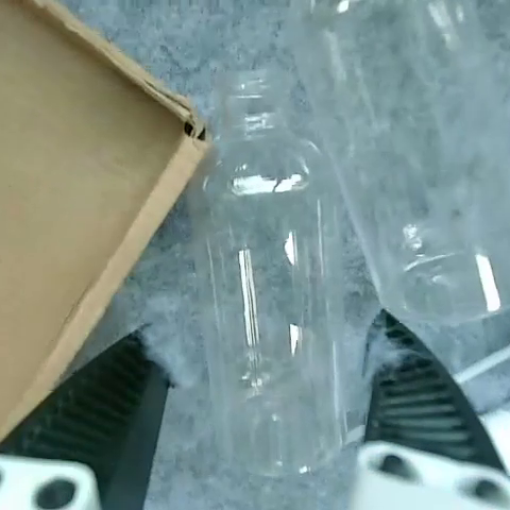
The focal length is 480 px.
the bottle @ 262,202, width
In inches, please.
That'd be about 1.9 in.
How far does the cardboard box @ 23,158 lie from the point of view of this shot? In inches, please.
Depth: 6.2 in.
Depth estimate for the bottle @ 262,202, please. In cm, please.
Maybe 16.3 cm.
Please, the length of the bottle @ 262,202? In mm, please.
Roughly 151 mm.
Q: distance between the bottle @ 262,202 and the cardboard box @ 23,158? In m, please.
Around 0.081 m, point to point.
